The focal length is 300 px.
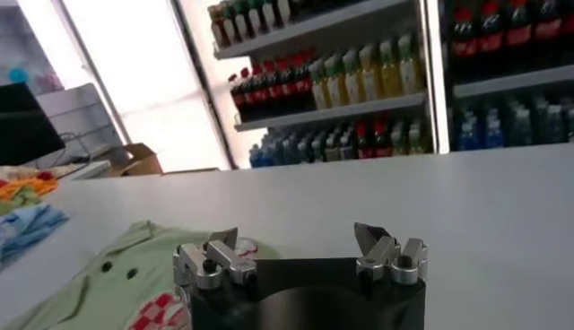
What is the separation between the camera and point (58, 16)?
248.9 cm

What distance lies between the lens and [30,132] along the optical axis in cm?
130.0

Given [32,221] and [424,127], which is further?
[424,127]

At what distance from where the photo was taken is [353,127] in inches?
54.35

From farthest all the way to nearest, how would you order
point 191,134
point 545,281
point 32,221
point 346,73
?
1. point 191,134
2. point 346,73
3. point 32,221
4. point 545,281

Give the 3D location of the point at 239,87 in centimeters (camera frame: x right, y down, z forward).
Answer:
(-24.3, -38.3, 140.1)

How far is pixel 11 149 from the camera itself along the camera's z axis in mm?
1255

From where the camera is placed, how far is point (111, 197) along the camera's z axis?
750 millimetres

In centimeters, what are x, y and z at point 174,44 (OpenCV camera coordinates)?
(-84.7, -90.5, 215.7)

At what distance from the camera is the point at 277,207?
0.465m

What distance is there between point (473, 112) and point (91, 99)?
10.060 feet

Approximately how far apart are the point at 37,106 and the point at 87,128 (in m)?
1.603

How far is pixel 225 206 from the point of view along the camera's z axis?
1.711 ft

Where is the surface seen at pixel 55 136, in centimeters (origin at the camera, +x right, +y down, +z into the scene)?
(-109.2, -14.8, 136.8)

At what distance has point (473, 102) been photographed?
120.8cm

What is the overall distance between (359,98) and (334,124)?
33.3 centimetres

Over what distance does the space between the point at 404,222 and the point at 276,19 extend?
1125mm

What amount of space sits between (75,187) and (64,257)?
53.7 cm

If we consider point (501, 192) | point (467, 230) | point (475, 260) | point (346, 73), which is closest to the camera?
point (475, 260)

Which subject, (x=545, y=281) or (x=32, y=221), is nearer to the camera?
(x=545, y=281)

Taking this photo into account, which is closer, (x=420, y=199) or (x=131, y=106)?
(x=420, y=199)

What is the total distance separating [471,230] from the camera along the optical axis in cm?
30.9

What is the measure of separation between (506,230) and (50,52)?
361.7cm
